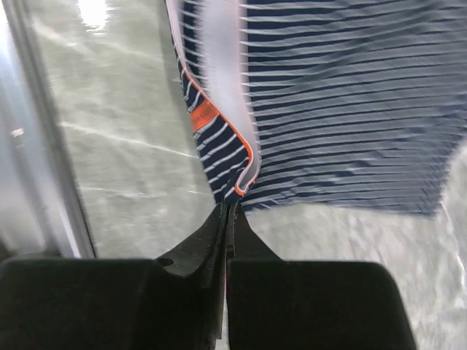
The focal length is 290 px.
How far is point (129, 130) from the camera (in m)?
0.174
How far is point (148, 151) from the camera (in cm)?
18.1
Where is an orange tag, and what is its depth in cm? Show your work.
Location: (205, 112)
Opposite edges: (193, 124), (213, 105)
Apparent span = sqrt((213 - 193)**2 + (124 - 105)**2) = 28 px
True span ~ 1.7 cm
Depth = focal length * true span / apparent span = 290 * 1.7 / 28 = 17.6 cm
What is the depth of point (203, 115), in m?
0.174
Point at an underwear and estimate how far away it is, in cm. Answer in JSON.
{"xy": [331, 102], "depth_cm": 19.4}
